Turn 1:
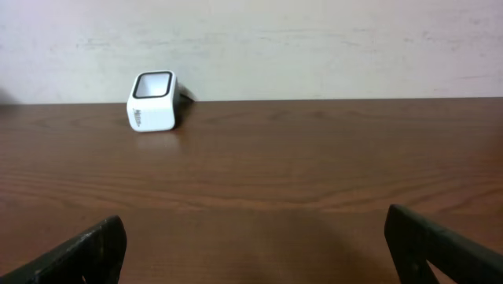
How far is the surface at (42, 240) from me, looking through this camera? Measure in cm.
29cm
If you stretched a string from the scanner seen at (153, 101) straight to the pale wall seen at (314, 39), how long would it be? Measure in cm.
34cm
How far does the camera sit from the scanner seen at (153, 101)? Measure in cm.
47cm
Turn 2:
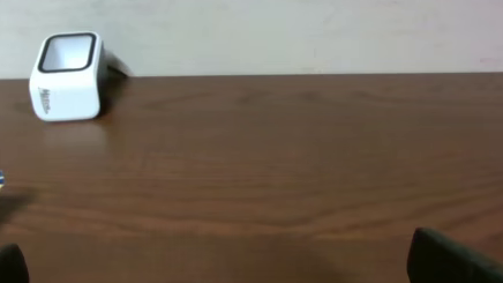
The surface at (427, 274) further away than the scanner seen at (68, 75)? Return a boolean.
false
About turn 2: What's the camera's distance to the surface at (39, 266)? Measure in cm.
28cm
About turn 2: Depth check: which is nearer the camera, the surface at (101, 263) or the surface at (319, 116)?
the surface at (101, 263)
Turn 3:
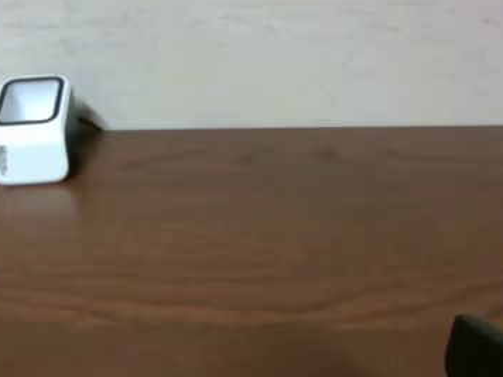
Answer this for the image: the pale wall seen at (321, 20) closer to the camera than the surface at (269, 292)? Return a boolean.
false
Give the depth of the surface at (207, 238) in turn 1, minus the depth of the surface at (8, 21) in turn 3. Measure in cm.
-24cm
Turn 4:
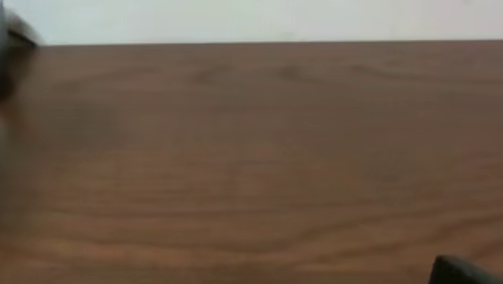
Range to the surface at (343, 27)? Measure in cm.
60cm
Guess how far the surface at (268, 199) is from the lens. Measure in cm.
38cm
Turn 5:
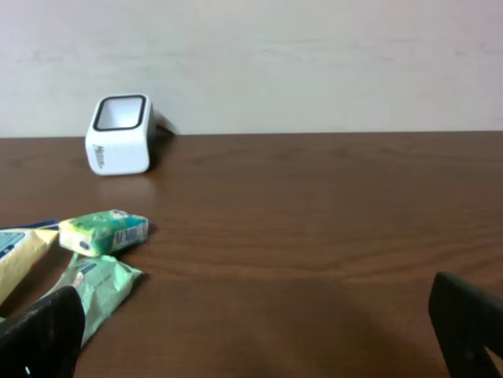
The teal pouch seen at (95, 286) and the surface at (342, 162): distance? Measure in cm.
37cm
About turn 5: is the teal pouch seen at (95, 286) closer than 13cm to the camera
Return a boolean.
false
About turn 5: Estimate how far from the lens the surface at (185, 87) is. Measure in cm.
56cm
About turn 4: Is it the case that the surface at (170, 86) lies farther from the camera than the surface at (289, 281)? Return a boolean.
true
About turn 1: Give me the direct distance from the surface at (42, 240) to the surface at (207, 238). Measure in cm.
19cm
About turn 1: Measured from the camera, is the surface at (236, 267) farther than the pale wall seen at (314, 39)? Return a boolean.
false
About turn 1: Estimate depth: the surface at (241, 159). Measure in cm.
41cm
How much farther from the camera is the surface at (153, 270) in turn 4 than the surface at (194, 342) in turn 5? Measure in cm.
4cm
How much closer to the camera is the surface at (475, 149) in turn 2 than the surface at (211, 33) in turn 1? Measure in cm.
10cm
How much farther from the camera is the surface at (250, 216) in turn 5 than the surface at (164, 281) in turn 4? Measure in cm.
10cm
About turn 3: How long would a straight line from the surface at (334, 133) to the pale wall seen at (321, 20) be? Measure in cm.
14cm
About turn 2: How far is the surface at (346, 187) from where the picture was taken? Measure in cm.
38cm
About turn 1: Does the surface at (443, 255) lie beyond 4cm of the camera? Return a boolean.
true
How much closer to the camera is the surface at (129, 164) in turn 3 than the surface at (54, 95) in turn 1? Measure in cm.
12cm
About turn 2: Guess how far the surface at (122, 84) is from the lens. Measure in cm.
57cm
